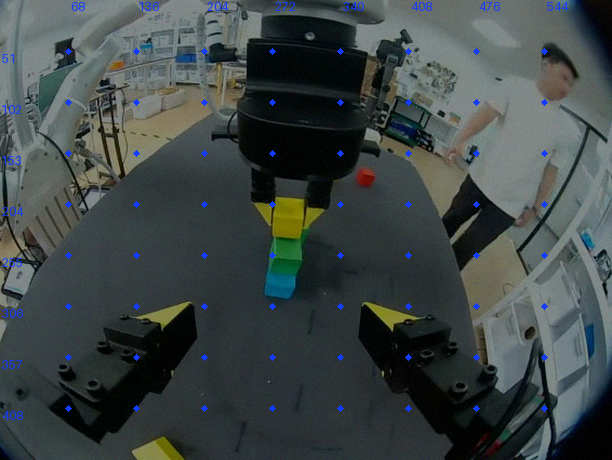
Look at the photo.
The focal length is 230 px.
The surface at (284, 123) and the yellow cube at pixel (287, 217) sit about 13.8 cm from each other.
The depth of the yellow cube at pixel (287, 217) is 22.3 cm.
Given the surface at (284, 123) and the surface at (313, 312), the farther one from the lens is the surface at (313, 312).
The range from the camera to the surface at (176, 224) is 29.0 cm.
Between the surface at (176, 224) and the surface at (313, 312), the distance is 22.1 cm.
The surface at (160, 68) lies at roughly 268.6 cm from the camera.
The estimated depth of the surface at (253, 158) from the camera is 10.5 cm.
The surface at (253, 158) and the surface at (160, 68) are 458.8 cm apart.
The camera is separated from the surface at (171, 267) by 24.3 cm.
